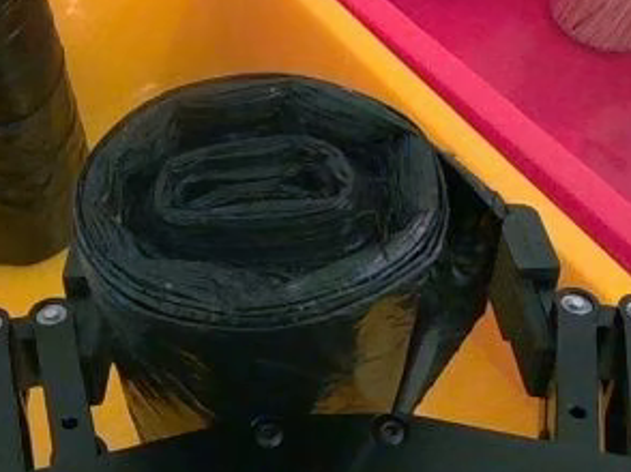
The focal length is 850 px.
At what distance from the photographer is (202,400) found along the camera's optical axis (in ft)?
0.43

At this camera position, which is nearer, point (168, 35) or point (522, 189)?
point (522, 189)

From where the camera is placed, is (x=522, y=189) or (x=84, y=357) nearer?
(x=84, y=357)

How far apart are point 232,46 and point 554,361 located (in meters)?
0.20

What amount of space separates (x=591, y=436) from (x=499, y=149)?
12.2cm

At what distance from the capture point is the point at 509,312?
15.5 centimetres

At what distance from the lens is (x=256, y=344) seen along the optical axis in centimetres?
11.6

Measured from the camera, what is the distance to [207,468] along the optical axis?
11.2 centimetres

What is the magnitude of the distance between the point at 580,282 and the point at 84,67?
0.18 metres

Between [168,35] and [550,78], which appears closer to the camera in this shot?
[168,35]

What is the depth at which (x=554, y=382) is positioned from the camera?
141 mm

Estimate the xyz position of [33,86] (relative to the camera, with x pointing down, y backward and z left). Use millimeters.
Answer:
(-42, -232, 79)

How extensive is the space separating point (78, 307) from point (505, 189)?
0.373ft

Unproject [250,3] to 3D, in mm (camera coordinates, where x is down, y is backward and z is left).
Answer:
(-82, -290, 23)

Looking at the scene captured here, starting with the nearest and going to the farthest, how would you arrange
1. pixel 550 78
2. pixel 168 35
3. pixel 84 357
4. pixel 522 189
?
1. pixel 84 357
2. pixel 522 189
3. pixel 168 35
4. pixel 550 78

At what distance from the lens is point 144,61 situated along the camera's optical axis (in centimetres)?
30.9

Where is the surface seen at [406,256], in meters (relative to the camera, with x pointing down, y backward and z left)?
(0.003, -0.118, -0.013)

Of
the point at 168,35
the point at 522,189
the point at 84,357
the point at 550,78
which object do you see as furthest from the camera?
the point at 550,78

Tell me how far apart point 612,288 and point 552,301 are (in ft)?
0.18

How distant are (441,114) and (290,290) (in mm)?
131

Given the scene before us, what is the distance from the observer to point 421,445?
0.12m

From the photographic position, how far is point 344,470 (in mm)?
112

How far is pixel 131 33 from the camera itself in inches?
11.60
